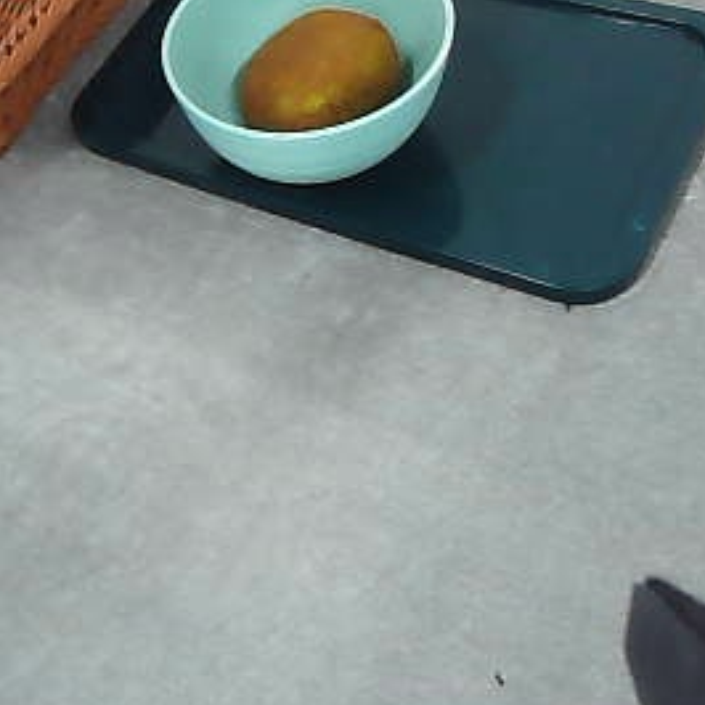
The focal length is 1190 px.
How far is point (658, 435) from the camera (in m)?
0.422
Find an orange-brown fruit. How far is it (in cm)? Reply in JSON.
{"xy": [322, 67], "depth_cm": 48.9}
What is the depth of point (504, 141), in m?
0.508
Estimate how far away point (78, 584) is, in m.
0.431
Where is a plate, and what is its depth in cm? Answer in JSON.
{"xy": [595, 155], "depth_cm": 49.4}
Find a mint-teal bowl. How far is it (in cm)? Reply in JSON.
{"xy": [218, 72], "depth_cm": 52.6}
